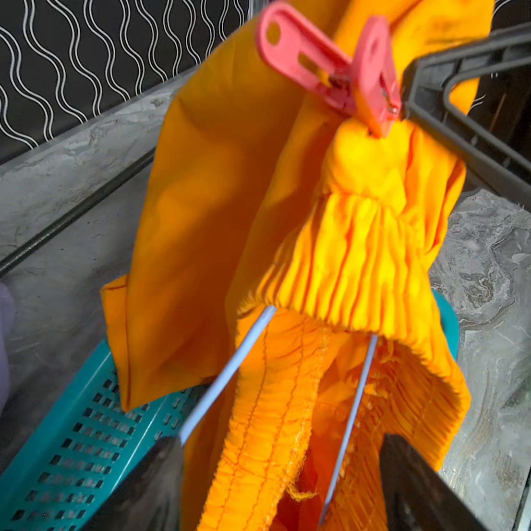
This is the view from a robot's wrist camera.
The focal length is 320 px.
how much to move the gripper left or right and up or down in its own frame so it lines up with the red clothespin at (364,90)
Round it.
It's 1 inch to the right and 4 inches up.
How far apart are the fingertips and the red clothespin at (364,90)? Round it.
Around 4 inches to the red clothespin at (364,90).
